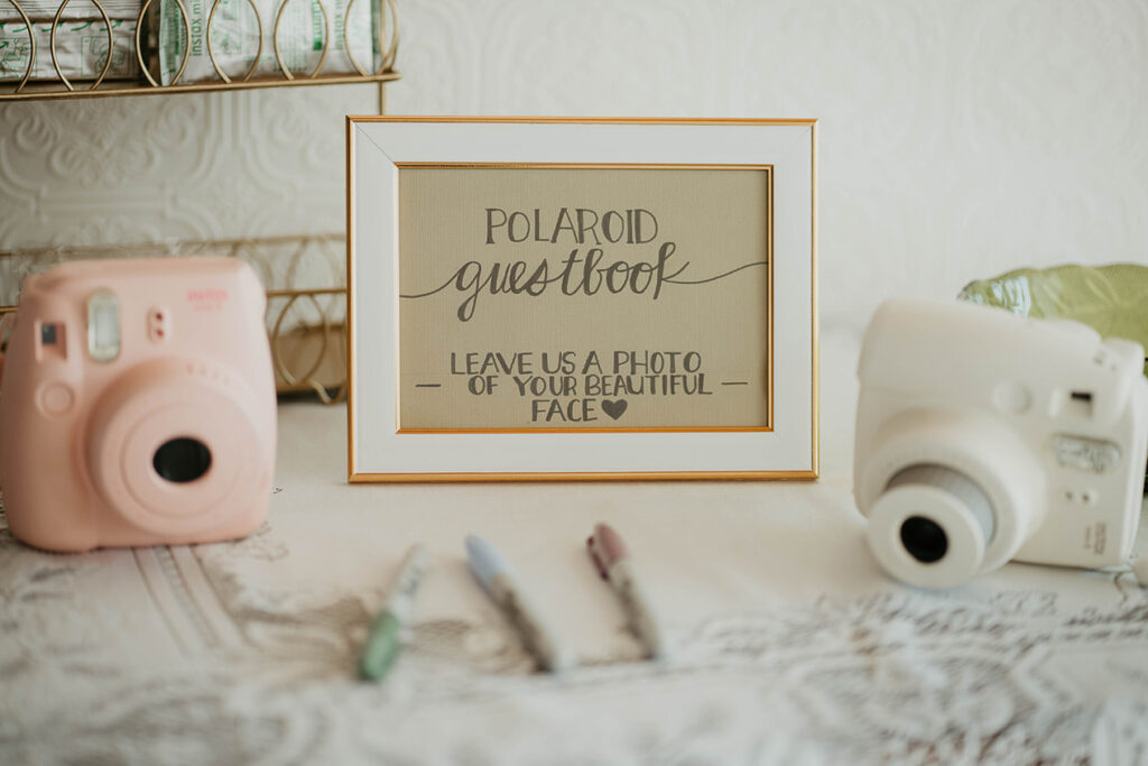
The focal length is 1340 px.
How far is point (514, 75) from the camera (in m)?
0.83
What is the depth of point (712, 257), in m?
0.65
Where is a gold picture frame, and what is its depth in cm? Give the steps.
Position in the image: (577, 433)
Opposite edges: (350, 282), (815, 316)
Apparent size = √((815 − 350)² + (316 − 282)²) = 466 px
Actual size ≈ 22.3 cm
Depth = focal length × actual size ÷ apparent size = 1340 × 22.3 ÷ 466 = 64.1 cm
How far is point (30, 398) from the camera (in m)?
0.54
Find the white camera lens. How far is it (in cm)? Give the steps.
Position in the image: (931, 526)
Opposite edges: (869, 524), (994, 529)
Apparent size = √((994 − 869)² + (529 − 524)²) = 125 px
Actual size ≈ 4.8 cm
Depth = focal length × actual size ÷ apparent size = 1340 × 4.8 ÷ 125 = 51.5 cm
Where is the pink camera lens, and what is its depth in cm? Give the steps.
Position in the image: (175, 446)
Opposite edges: (101, 400), (250, 490)
Apparent size = √((250 − 101)² + (490 − 400)²) = 174 px
Actual size ≈ 7.0 cm
Depth = focal length × actual size ÷ apparent size = 1340 × 7.0 ÷ 174 = 53.9 cm
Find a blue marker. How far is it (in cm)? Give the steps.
Position in the image: (517, 606)
Opposite edges: (468, 535), (564, 670)
Apparent size = √((564 − 468)² + (670 − 535)²) = 166 px
Actual size ≈ 6.2 cm
Depth = focal length × actual size ÷ apparent size = 1340 × 6.2 ÷ 166 = 50.0 cm
